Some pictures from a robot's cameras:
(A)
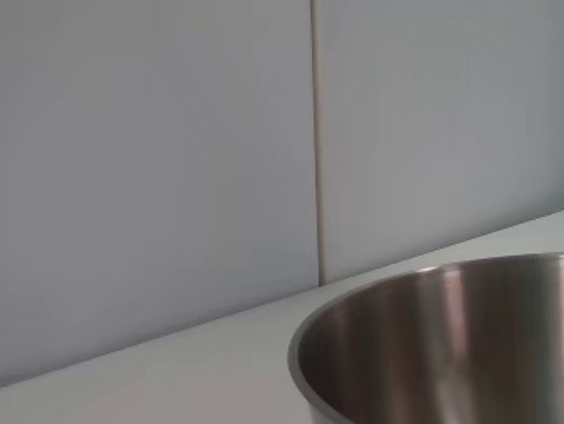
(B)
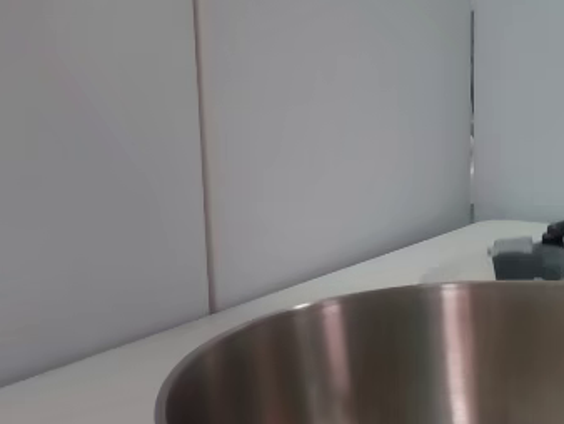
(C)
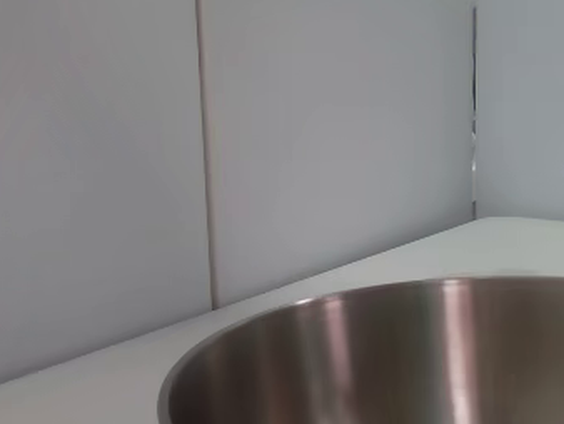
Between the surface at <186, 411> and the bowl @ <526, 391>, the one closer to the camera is the surface at <186, 411>.
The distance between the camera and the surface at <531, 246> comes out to 856 mm.
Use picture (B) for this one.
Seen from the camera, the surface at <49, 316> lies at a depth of 600 mm.
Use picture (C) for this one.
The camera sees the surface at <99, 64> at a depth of 611 mm.
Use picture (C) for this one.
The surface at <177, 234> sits 674 mm from the camera.
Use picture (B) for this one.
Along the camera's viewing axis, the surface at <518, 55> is 956 mm out.
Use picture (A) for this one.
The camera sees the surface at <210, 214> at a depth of 640 mm.
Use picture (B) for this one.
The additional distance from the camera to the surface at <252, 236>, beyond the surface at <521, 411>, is 350 mm.
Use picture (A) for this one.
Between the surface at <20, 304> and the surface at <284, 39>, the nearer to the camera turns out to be the surface at <20, 304>.
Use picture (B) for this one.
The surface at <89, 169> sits 613 mm from the camera.
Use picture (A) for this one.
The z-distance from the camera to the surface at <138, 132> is 594 mm.
